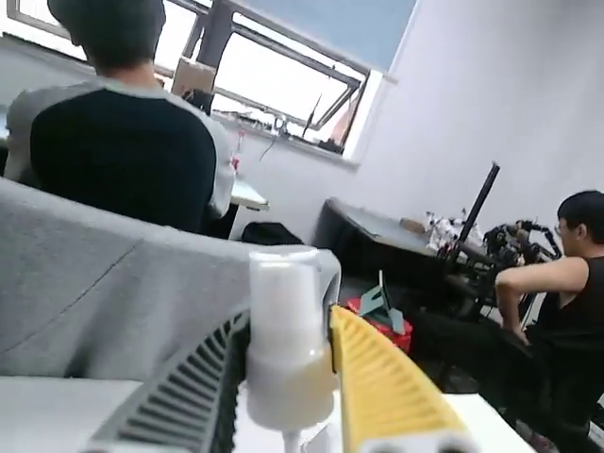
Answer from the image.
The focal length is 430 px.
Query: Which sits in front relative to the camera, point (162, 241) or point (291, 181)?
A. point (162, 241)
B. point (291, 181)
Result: A. point (162, 241)
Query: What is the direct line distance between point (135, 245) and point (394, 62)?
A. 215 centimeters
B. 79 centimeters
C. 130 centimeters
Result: A. 215 centimeters
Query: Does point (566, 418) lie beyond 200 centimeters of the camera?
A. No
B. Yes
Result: A. No
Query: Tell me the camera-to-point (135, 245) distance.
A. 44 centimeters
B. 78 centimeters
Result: A. 44 centimeters
